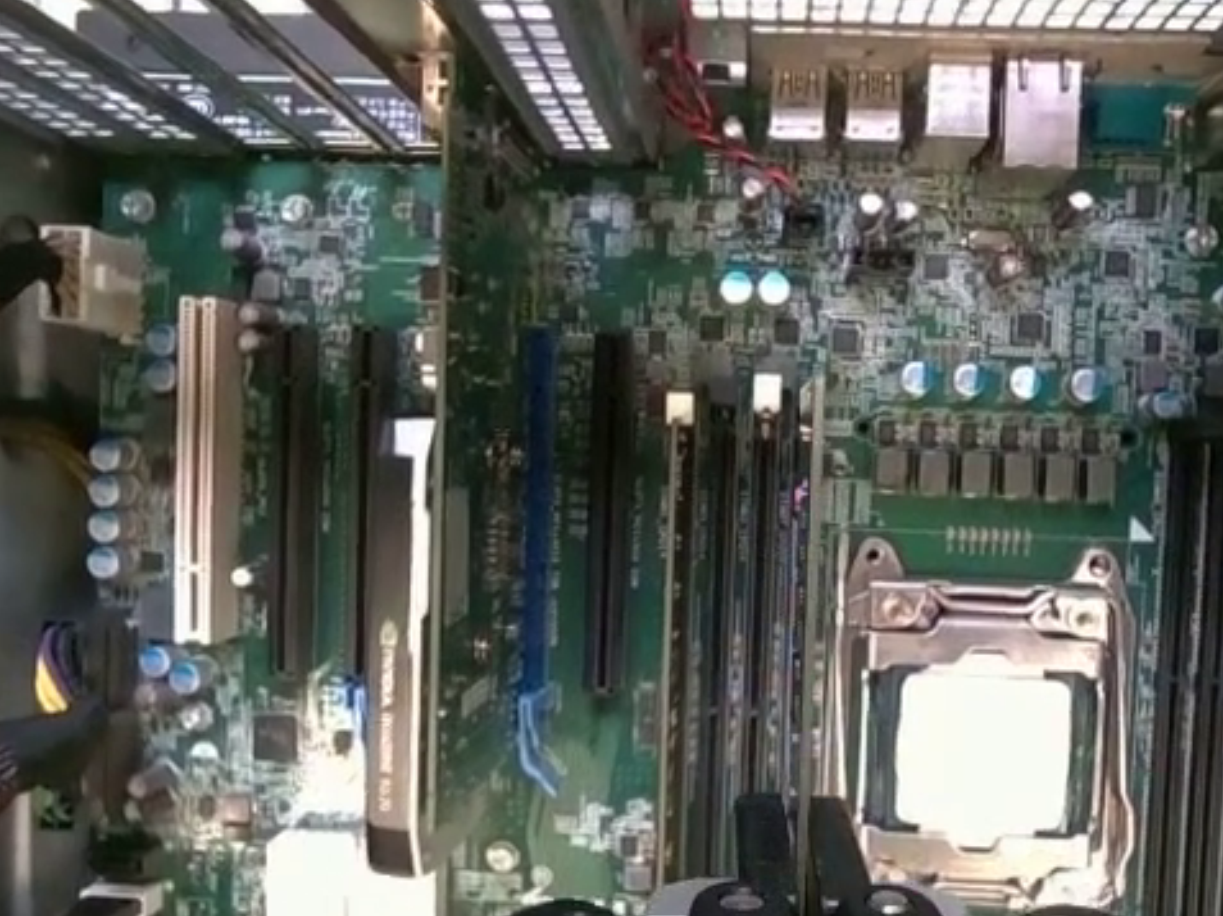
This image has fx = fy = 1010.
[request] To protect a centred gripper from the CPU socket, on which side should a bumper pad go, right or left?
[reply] right
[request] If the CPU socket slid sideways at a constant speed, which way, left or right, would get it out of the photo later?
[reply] left
